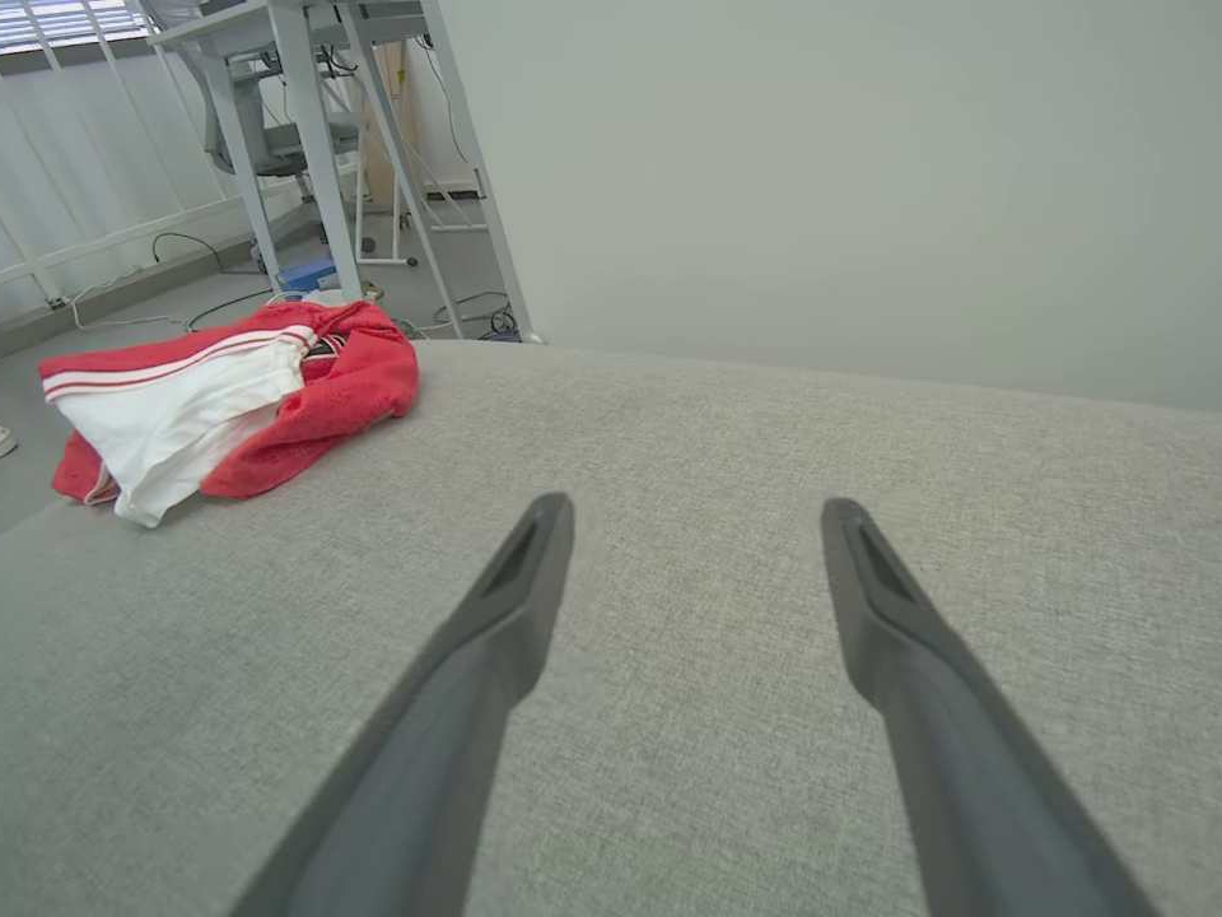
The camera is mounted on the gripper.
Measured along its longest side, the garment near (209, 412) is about 24.3 cm.
